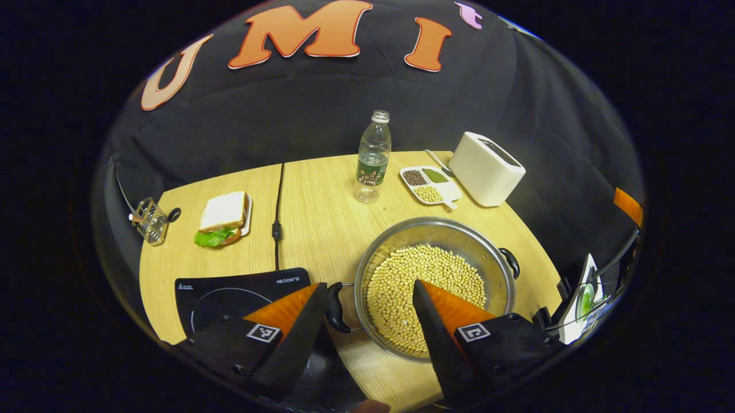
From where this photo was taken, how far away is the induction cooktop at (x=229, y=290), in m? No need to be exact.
I'd say 0.18 m.
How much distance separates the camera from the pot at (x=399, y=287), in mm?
The depth is 268 mm.
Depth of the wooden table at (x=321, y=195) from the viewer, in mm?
Somewhere near 407 mm.
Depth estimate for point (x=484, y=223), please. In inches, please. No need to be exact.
It's about 16 in away.
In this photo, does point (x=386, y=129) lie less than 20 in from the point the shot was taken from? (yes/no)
Yes
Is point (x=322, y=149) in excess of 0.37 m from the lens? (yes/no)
Yes
